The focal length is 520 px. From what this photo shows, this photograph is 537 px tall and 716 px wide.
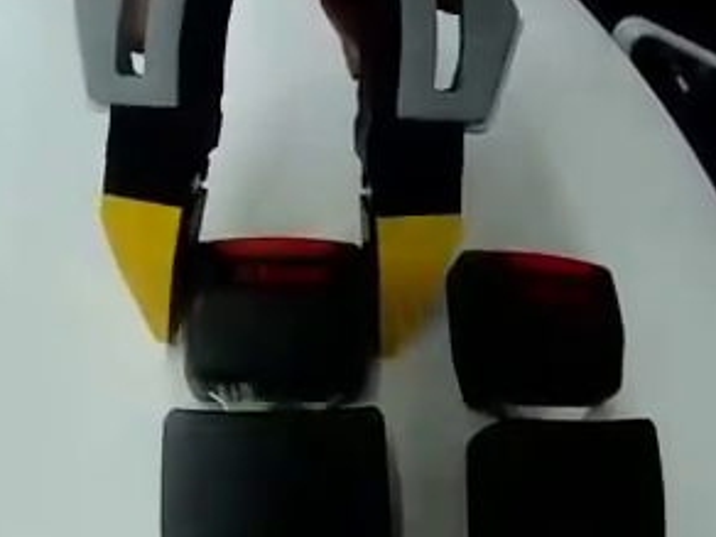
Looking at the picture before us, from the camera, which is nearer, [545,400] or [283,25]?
[545,400]

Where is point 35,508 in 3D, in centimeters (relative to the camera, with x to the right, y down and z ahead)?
(-8.6, 6.3, 10.9)

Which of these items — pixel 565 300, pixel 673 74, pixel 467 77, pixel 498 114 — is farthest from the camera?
pixel 673 74

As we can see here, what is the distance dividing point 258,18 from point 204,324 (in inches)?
7.98

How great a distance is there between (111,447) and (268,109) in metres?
0.148

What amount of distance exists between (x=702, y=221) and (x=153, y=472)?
26.1cm

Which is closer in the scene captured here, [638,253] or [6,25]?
[638,253]

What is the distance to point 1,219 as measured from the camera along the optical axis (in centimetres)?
16.4

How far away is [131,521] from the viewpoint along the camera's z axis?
0.372ft

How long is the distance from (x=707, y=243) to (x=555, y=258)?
12.9 cm

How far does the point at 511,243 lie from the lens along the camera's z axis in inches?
7.29

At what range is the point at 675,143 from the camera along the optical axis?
0.255m

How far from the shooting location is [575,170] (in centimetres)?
21.8

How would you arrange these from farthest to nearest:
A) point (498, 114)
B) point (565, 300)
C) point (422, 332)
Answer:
point (498, 114) → point (422, 332) → point (565, 300)

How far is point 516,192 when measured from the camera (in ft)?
0.662

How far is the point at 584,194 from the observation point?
0.210 m

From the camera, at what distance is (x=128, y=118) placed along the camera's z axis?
0.109 meters

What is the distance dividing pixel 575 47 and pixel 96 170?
28.6cm

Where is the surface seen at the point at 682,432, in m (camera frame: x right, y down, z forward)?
(0.118, 0.050, 0.152)

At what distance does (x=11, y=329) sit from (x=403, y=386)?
125mm

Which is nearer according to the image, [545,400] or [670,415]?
[545,400]

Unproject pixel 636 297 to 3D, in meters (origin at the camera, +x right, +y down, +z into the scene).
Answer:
(0.109, 0.007, 0.182)

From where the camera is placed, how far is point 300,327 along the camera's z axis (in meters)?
0.128
